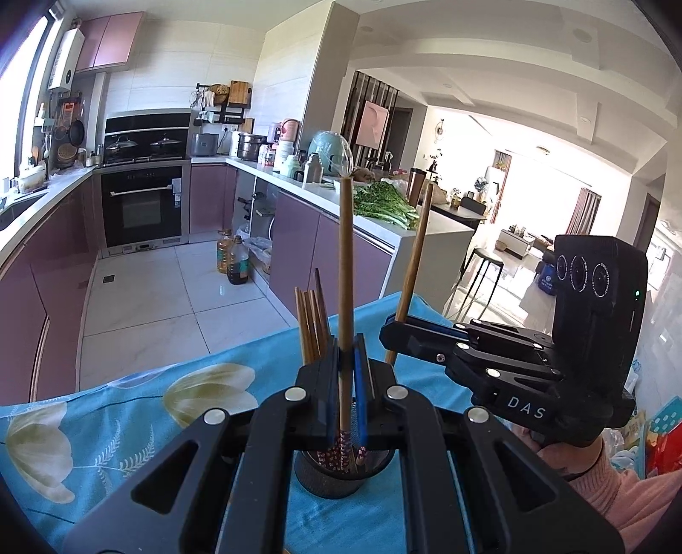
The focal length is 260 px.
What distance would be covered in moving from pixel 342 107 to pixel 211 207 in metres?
2.176

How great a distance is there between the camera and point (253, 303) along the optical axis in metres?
1.648

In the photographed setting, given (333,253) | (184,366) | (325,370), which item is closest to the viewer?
(325,370)

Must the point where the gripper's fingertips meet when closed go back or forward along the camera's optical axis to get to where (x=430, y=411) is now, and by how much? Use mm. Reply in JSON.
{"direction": "back", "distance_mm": 63}

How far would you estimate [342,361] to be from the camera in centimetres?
11.1

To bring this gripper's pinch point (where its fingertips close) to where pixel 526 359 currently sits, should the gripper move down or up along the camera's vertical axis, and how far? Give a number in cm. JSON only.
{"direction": "down", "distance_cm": 2.2}

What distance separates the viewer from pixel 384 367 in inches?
3.86

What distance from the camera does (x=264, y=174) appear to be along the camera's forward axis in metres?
1.398

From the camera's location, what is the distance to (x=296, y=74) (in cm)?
156.2

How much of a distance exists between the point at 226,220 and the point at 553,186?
19.124 ft

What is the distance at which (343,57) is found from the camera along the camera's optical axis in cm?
145.7

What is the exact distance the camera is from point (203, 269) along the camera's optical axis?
1.826m

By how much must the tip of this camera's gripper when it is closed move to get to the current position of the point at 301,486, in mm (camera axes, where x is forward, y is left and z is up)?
(84, 45, -194)

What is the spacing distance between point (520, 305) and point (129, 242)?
435.2 cm

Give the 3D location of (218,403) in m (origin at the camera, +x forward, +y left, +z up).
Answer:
(0.274, 0.157, -0.161)

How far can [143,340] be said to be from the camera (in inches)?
43.22

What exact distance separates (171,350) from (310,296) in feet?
4.292

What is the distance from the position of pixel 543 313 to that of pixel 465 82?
10.930 ft

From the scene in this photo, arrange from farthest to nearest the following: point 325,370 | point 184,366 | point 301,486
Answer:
point 184,366, point 301,486, point 325,370

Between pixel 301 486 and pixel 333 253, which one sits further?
pixel 333 253

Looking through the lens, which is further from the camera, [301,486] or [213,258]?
[213,258]

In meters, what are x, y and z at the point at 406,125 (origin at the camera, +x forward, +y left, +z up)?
(4.011, -1.104, 2.661)

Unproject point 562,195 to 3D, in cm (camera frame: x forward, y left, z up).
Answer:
(379.2, -445.9, 163.9)

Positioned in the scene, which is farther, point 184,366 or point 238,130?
point 238,130

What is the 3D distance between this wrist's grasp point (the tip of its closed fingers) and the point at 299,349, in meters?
0.280

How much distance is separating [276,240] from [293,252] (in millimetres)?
204

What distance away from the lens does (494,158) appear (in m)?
4.806
